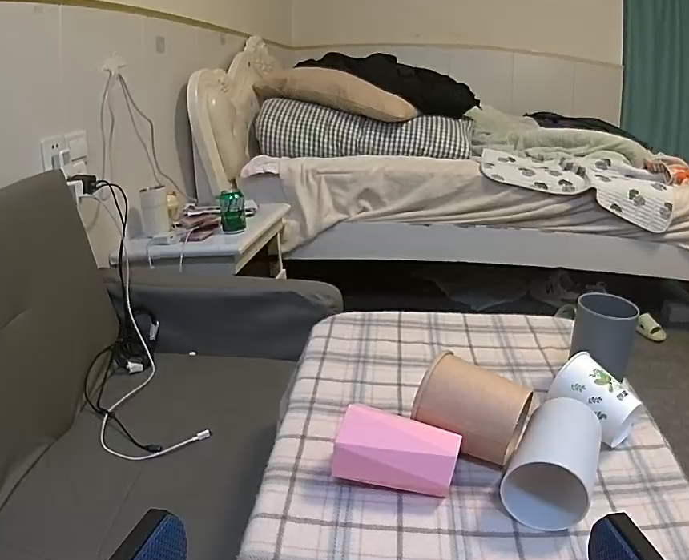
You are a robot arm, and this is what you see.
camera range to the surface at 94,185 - 102.9 centimetres.
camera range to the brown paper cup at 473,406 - 38.6 centimetres.
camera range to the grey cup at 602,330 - 45.9 centimetres.
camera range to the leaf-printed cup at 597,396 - 40.7 centimetres.
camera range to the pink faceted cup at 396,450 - 36.0 centimetres.
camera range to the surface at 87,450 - 73.3 centimetres.
